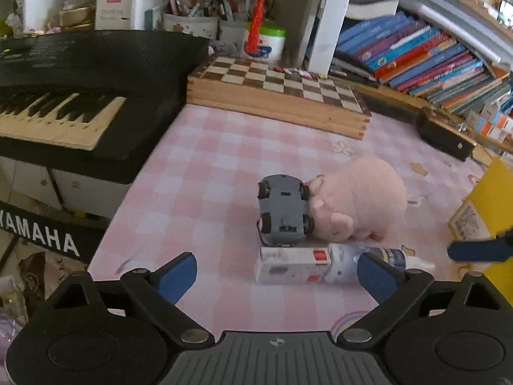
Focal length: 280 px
the pink plush pig at pixel (x=359, y=198) vs the chessboard box at pixel (x=277, y=91) closest = The pink plush pig
farther from camera (the grey toy car at pixel (x=283, y=211) vs the pink checked tablecloth at pixel (x=212, y=165)) = The pink checked tablecloth
the small carton at pixel (x=293, y=265) long side = 6 cm
length of the grey toy car at pixel (x=283, y=211) = 6 cm
the small carton at pixel (x=293, y=265) z distance from camera = 20 cm
width of the grey toy car at pixel (x=283, y=211) = 4 cm
